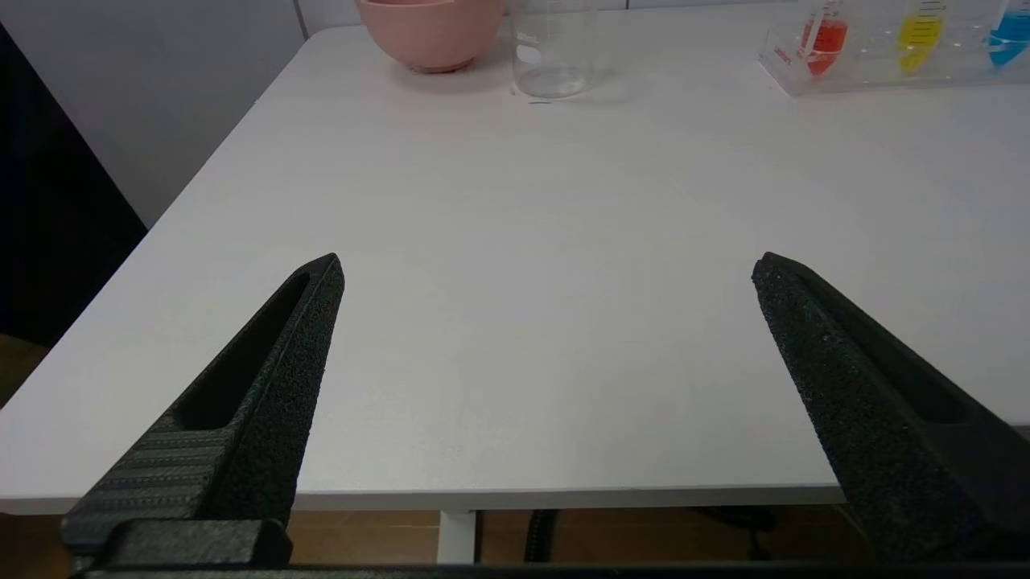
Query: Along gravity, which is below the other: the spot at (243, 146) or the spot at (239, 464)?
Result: It's the spot at (243, 146).
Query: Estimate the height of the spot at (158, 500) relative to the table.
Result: Its height is 0.156 m.
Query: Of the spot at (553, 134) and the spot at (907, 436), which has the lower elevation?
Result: The spot at (553, 134) is lower.
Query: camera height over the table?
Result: The camera is at 0.215 m.
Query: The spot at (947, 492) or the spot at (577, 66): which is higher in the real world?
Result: It's the spot at (947, 492).
